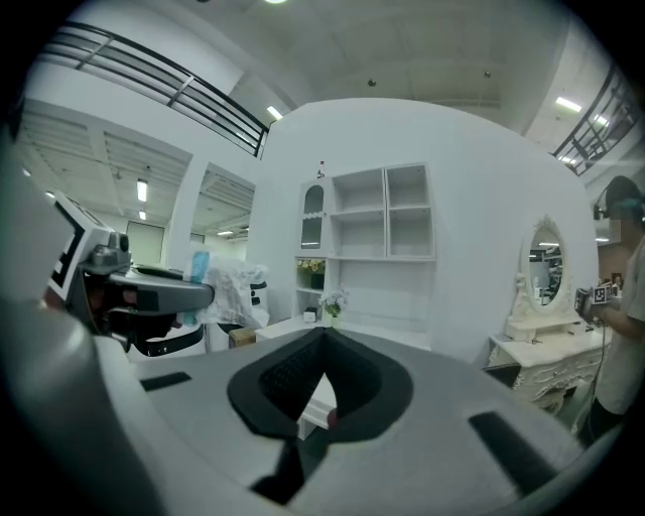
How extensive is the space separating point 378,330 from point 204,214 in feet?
18.06

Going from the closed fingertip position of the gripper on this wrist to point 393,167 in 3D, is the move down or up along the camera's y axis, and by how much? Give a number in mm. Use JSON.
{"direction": "up", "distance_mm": 637}

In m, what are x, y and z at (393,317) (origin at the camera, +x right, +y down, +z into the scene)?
(0.504, 0.470, 1.016)

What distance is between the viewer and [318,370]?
9.4 centimetres

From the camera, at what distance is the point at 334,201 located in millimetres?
1156

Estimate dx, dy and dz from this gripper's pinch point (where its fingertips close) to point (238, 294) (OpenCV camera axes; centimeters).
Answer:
(-8.7, -0.9, 4.3)

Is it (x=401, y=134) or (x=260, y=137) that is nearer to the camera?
(x=401, y=134)

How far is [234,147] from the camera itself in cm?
169.0

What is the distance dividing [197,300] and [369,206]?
125.5 centimetres

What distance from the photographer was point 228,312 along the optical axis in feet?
0.50

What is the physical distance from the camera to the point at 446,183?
0.89 m

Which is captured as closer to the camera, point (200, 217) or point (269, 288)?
point (269, 288)

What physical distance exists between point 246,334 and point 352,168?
159.7 cm

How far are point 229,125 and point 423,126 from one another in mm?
2838

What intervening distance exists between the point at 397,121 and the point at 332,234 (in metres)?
1.30

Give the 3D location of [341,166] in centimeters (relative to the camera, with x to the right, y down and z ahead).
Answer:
(15.5, -84.0, 133.8)

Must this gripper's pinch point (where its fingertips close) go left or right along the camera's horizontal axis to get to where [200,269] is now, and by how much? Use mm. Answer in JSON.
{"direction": "left", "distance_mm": 131}

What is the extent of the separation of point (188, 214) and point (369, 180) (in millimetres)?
1877

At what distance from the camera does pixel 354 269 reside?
1.21m

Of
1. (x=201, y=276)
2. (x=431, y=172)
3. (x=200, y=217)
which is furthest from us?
(x=200, y=217)

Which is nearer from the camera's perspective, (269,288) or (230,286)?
(230,286)

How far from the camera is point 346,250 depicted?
125.3 centimetres

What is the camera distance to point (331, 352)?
9.3 cm

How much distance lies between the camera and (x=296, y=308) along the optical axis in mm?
1180

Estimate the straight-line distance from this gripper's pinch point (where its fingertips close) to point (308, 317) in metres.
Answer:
1.06

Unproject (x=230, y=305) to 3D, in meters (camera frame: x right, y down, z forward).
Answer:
(-0.107, 0.059, 0.152)

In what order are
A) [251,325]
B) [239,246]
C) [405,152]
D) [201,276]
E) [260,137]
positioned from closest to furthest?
[201,276] → [251,325] → [405,152] → [260,137] → [239,246]
